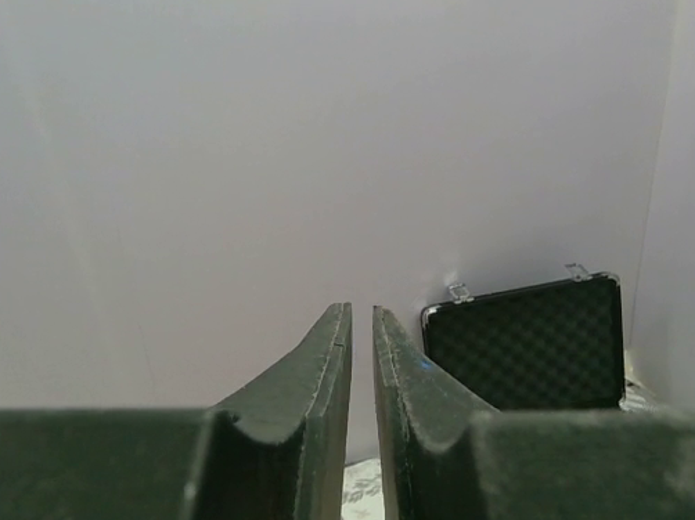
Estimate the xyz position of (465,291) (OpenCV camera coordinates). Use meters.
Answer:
(0.167, 0.044, 0.761)

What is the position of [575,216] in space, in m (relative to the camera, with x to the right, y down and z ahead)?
(0.342, -0.065, 0.800)

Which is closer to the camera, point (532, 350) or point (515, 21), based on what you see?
point (515, 21)

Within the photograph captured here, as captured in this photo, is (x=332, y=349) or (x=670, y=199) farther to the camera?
(x=670, y=199)

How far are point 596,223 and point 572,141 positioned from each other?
0.149 metres

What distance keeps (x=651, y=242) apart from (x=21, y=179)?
881mm

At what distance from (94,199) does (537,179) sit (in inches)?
22.04

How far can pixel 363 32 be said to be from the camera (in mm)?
585

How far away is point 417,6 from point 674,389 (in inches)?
28.97

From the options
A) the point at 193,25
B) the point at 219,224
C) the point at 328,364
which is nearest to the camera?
the point at 328,364

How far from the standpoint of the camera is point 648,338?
36.05 inches

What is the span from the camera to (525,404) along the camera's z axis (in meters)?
0.795

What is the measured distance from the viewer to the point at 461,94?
657 mm

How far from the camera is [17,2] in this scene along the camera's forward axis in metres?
0.468

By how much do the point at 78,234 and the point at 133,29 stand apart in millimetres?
210

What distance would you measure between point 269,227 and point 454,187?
248mm

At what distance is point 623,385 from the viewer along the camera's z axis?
2.659 ft

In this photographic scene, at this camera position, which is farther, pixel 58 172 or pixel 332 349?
pixel 58 172

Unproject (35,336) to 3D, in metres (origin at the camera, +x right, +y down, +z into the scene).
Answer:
(-0.330, 0.081, 0.583)

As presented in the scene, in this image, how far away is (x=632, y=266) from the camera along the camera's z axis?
34.88 inches

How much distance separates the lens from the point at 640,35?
2.369 ft

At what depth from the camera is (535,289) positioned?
2.504ft

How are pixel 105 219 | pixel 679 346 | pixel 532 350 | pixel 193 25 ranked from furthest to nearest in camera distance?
1. pixel 679 346
2. pixel 532 350
3. pixel 105 219
4. pixel 193 25
